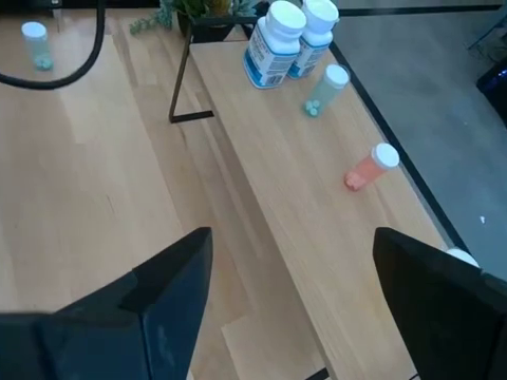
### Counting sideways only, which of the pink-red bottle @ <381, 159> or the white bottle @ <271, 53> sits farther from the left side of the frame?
the pink-red bottle

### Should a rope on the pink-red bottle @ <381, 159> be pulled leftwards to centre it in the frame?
yes

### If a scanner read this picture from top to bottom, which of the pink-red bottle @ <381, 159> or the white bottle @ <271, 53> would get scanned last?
the pink-red bottle

